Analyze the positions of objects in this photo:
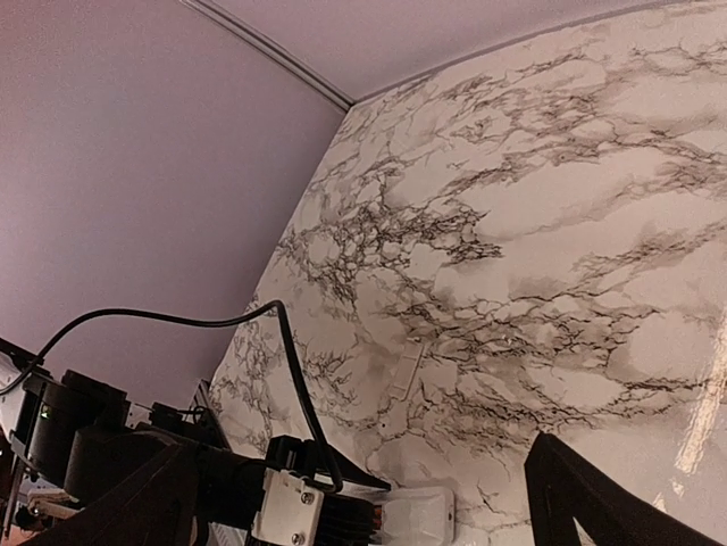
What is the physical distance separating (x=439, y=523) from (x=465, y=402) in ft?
0.326

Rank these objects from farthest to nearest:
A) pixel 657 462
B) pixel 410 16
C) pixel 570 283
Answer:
pixel 410 16 > pixel 570 283 > pixel 657 462

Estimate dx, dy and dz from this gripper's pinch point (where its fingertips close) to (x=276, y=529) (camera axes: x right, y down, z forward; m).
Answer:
(-0.049, 0.103, 0.102)

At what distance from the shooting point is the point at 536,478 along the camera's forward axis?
0.087 m

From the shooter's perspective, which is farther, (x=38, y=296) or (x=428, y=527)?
(x=38, y=296)

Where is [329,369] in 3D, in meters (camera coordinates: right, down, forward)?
(-0.029, 0.118, 0.459)

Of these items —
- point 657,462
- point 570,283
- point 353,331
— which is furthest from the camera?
point 353,331

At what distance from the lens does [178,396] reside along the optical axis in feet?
2.562

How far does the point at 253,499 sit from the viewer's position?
22.0 cm

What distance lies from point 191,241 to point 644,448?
31.44 inches

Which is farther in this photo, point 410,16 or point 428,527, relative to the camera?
point 410,16

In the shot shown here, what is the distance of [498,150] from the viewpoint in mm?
392

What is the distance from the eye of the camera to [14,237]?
57.1cm

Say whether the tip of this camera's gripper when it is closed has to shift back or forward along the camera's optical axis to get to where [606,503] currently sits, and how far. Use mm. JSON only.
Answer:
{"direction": "back", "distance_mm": 36}

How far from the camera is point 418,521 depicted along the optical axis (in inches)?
9.73

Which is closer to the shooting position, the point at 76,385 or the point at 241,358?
the point at 76,385

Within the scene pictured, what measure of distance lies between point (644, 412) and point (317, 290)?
1.492 ft

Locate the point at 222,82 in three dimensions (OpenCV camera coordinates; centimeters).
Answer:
(-28.9, -40.9, 75.5)

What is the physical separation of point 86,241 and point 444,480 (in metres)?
0.748

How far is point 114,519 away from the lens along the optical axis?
0.055m

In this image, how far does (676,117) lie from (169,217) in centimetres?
81.8

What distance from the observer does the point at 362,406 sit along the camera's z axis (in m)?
0.383

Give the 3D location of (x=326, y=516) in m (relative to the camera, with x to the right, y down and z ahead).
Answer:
(-0.015, 0.135, 0.186)

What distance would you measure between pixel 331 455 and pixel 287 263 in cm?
48.4

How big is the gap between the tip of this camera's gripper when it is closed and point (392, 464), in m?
0.258

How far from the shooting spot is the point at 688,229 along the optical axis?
0.198m

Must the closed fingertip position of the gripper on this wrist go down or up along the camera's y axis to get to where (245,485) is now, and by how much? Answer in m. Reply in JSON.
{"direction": "down", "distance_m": 0.089}
